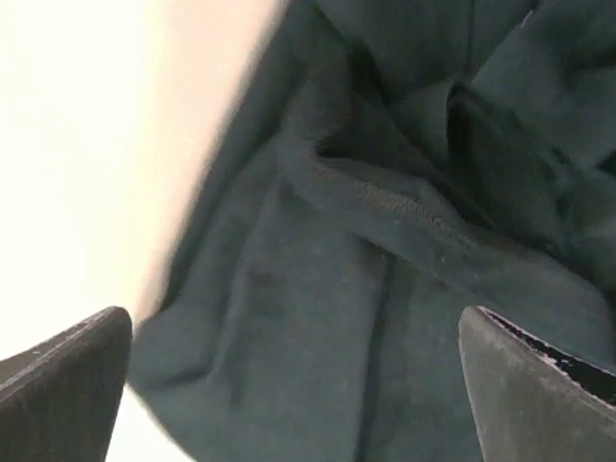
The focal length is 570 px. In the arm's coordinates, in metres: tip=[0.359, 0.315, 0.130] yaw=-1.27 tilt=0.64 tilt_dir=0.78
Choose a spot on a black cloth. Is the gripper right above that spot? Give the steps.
Black cloth: at (503, 112)
Going straight down, the gripper lands at: (355, 241)
Error right in the image ≈ 0.047 m
Error up in the image ≈ 0.048 m
Image right, in the arm's axes = (cos(yaw), sin(yaw)) = (cos(-1.27), sin(-1.27)) = (0.296, -0.955)
Image up, in the arm's axes = (-sin(yaw), cos(yaw)) = (0.955, 0.296)
Move = error right · image right + error up · image up = 0.047 · (0.296, -0.955) + 0.048 · (0.955, 0.296) = (0.060, -0.031) m
Target = tip + move = (0.359, 0.315) + (0.060, -0.031) = (0.419, 0.284) m
Distance to move = √(0.060² + (-0.031)²) = 0.068 m
Lined up (within 0.02 m)? 0.068 ≥ 0.02, so no
